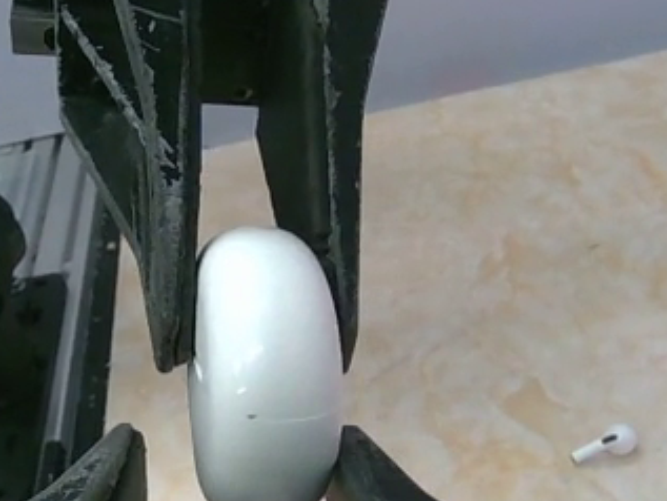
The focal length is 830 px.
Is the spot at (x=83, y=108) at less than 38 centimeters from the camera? Yes
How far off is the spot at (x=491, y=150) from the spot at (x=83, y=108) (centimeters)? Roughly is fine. Approximately 49 centimeters
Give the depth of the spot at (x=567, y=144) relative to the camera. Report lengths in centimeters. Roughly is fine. Approximately 62 centimeters
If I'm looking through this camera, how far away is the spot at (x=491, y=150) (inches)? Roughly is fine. Approximately 25 inches
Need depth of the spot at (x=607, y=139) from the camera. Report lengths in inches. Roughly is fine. Approximately 24 inches
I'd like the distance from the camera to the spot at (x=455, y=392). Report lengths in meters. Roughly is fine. Approximately 0.46 meters
